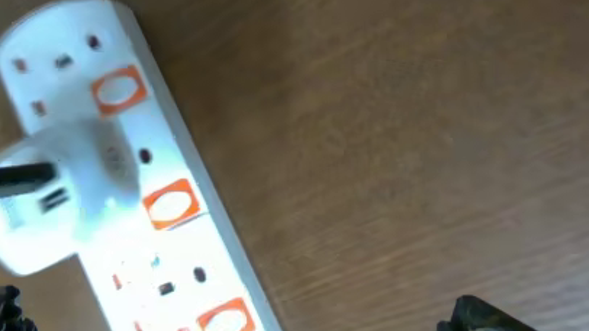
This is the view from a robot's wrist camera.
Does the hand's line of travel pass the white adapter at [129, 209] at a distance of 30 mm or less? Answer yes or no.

No.

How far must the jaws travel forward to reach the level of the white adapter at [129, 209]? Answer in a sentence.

Along the tool axis, the white adapter at [129, 209] sits beyond the tool tip by 90 mm.

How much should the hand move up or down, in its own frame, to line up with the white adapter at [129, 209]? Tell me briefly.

Move the gripper 33 mm down.

